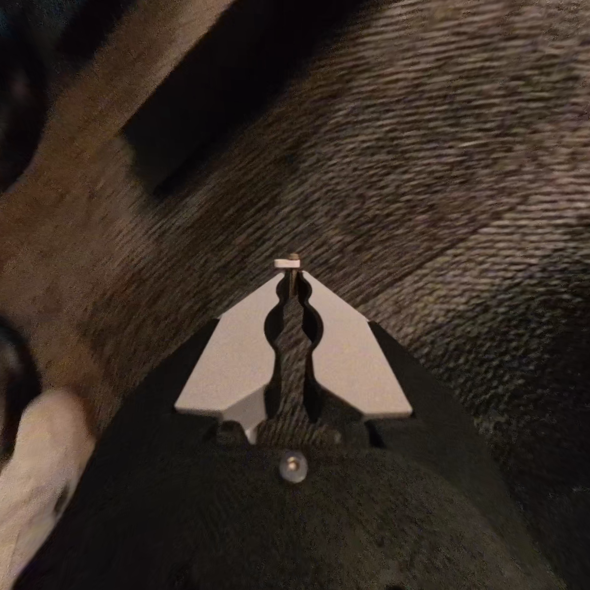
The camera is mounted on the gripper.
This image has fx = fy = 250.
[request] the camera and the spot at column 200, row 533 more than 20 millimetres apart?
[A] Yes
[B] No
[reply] A
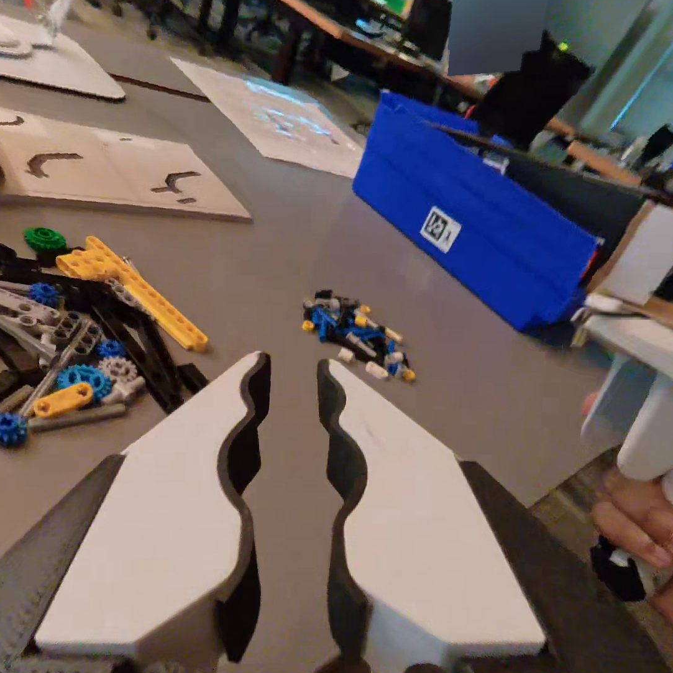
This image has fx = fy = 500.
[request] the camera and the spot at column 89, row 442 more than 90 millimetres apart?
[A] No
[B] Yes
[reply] B
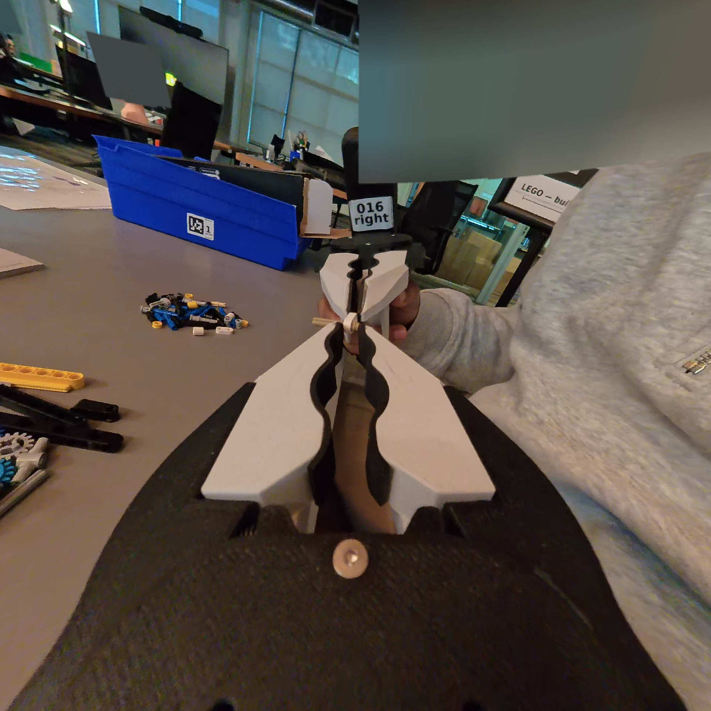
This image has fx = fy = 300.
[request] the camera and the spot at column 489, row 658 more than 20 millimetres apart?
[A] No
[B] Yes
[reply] B
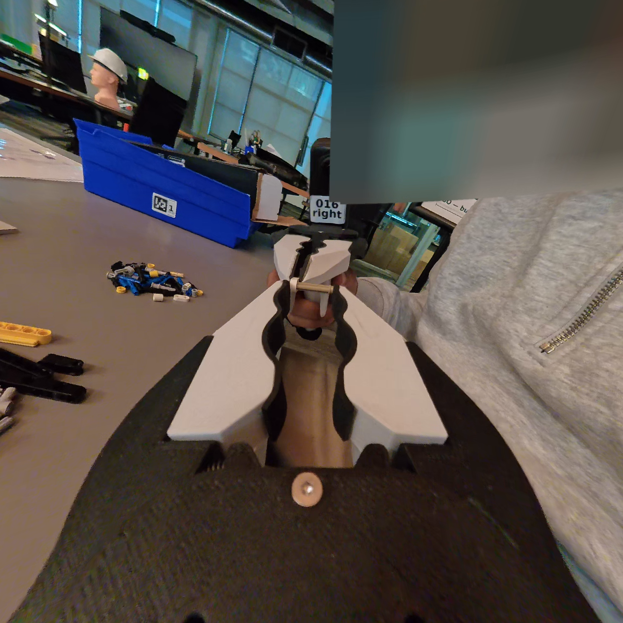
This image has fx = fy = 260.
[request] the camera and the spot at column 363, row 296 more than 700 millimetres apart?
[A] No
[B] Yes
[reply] A
